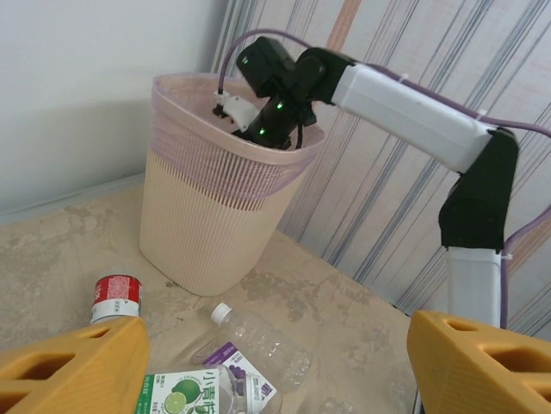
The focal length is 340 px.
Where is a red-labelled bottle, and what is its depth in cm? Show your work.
Position in the image: (114, 297)
Endpoints: (94, 299), (140, 299)
Size in pixels = 140 - 94 = 46 px
Actual size ~ 5.9 cm
Depth = focal length * actual size / size in pixels = 340 * 5.9 / 46 = 43.6 cm
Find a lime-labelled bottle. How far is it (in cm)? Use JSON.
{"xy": [185, 392], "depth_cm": 37.6}
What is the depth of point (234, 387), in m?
0.393
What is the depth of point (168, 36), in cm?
75.1
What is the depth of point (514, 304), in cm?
68.2
